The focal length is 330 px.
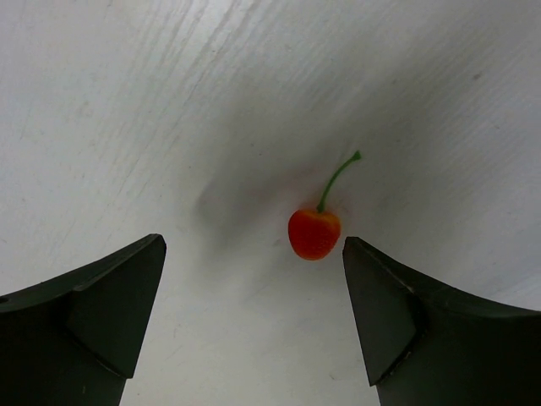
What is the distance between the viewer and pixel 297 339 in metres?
0.22

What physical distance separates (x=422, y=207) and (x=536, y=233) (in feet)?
0.18

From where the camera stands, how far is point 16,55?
5.84 inches

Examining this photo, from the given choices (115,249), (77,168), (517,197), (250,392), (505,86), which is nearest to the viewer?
(505,86)

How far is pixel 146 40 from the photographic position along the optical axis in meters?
0.14

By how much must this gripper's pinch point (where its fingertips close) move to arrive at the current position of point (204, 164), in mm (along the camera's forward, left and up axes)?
(13, 24, 37)

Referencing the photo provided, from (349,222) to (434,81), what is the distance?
7.3 cm

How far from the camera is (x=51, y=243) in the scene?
0.21 meters

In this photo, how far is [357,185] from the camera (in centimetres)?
15.6

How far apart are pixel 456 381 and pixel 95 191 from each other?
0.18 metres

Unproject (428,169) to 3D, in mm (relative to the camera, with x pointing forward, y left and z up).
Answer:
(148, -74, 16)

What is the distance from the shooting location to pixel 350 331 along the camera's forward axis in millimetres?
207

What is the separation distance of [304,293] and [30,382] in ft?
0.48

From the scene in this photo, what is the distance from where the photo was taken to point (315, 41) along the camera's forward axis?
5.05 inches

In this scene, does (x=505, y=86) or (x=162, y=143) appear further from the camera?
(x=162, y=143)

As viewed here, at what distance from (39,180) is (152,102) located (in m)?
0.09

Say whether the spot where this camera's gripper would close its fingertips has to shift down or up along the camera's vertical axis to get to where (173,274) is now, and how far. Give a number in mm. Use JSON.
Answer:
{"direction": "down", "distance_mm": 25}

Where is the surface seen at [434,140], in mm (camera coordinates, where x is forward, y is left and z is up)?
(141, -73, 28)

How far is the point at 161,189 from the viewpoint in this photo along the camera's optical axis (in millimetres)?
174

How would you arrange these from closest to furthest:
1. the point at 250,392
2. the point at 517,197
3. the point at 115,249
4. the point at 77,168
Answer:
1. the point at 517,197
2. the point at 77,168
3. the point at 115,249
4. the point at 250,392

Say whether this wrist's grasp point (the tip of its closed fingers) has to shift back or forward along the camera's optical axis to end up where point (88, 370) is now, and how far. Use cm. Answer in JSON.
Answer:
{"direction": "back", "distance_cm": 6.0}

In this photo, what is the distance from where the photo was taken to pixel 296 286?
194mm

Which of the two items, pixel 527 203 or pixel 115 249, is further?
pixel 115 249

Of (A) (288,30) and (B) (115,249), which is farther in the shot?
(B) (115,249)

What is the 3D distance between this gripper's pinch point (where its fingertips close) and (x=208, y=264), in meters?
0.06

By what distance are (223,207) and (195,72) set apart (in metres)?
0.07

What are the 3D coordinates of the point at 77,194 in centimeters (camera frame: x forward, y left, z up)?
(18.3, 10.4, 0.7)
